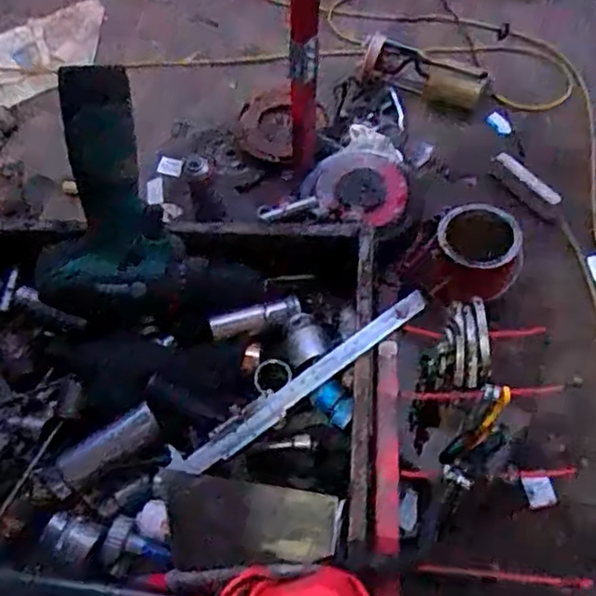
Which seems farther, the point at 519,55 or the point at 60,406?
the point at 519,55

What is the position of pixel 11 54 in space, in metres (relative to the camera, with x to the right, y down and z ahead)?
(-0.740, -0.632, 1.727)

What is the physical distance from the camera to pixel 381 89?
1609mm

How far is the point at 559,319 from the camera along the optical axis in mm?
1384

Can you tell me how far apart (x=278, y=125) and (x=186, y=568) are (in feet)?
4.087

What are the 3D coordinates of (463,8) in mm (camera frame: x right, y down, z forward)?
(437, -761, 1718)

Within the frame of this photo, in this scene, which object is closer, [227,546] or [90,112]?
[227,546]

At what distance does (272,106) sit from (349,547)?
1.278 meters

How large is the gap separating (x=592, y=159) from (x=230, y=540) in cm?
127.6

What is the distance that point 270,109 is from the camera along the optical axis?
5.085 ft

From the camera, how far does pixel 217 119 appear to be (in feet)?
5.384

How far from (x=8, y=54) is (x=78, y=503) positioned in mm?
1571

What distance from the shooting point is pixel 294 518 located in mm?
428

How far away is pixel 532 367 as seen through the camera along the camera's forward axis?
52.90 inches

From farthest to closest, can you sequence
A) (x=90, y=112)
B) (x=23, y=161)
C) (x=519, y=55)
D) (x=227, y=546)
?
1. (x=519, y=55)
2. (x=23, y=161)
3. (x=90, y=112)
4. (x=227, y=546)

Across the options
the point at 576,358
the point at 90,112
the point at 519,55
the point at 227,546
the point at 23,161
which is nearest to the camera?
the point at 227,546

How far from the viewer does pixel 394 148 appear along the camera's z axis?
1.437 metres

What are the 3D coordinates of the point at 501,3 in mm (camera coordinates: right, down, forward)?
(565, -816, 1805)

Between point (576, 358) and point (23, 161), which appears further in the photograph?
point (23, 161)

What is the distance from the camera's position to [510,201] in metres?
1.498

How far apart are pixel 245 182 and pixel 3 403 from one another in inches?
40.87

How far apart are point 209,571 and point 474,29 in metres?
1.655

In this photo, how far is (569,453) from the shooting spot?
121.0cm
